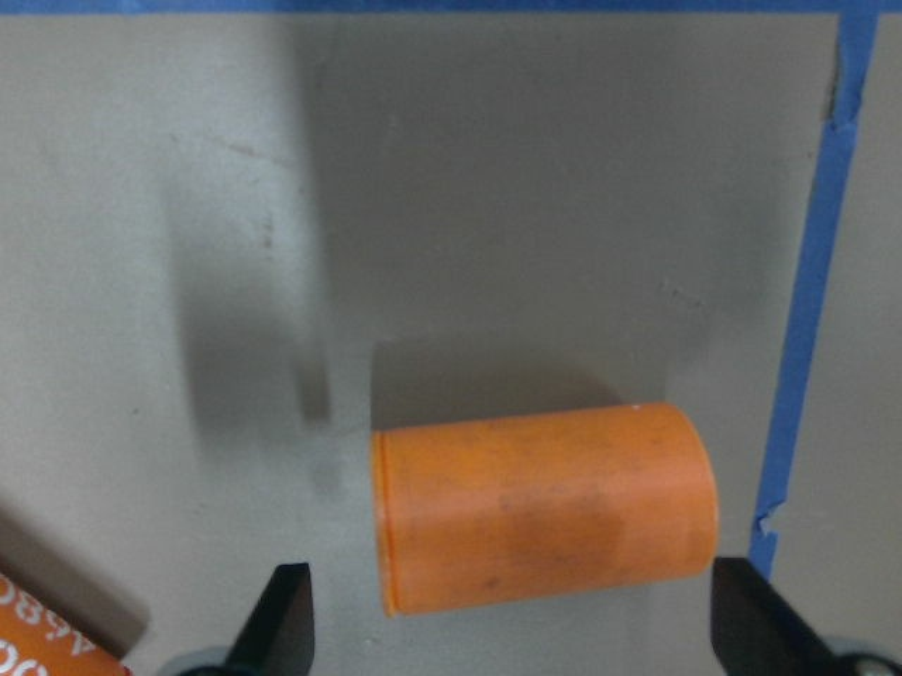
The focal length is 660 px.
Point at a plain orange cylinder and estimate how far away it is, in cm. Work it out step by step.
Position in the image: (594, 499)
Edges: (376, 524), (715, 489)
Size in the image = √((715 − 376)² + (524 − 489)²) = 341 px
Physical size ≈ 8.7 cm
Depth = focal length × physical size ÷ size in the image = 660 × 8.7 ÷ 341 = 16.8 cm
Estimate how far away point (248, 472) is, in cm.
18.8
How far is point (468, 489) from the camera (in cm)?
16.3
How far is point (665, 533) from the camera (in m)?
0.167
